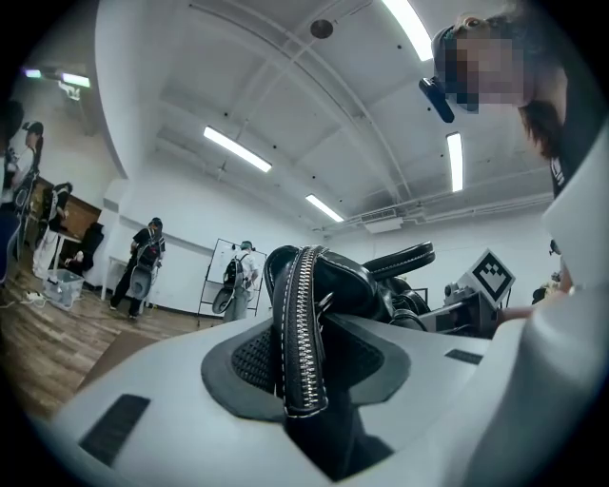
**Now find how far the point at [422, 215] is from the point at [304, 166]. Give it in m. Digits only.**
2.86

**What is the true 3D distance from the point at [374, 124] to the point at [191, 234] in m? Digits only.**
3.91

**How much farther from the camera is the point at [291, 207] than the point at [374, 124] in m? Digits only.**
2.22

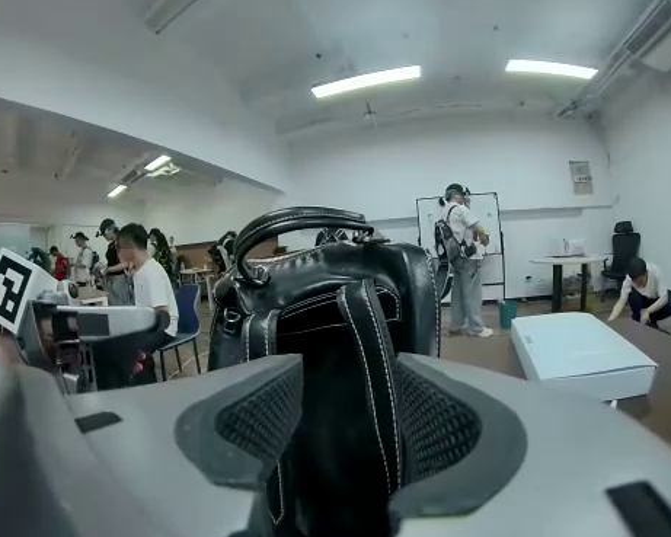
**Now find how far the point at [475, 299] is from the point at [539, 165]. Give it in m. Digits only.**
2.53

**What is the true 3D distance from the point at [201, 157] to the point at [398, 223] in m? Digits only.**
2.91

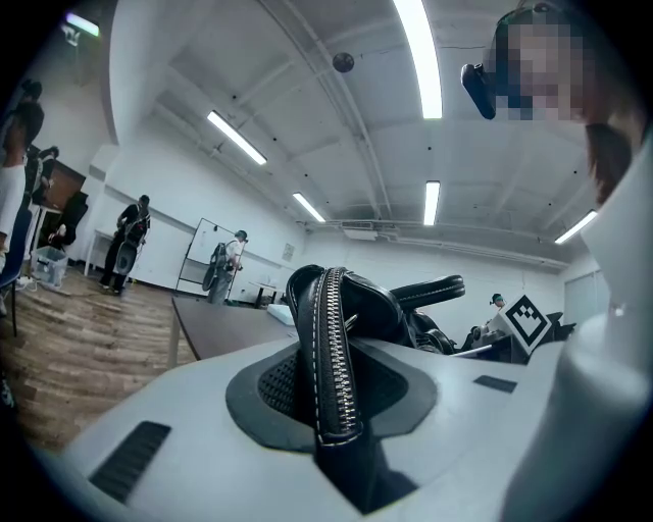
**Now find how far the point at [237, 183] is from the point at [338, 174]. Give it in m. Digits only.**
2.50

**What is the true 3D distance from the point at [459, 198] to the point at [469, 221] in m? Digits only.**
1.05

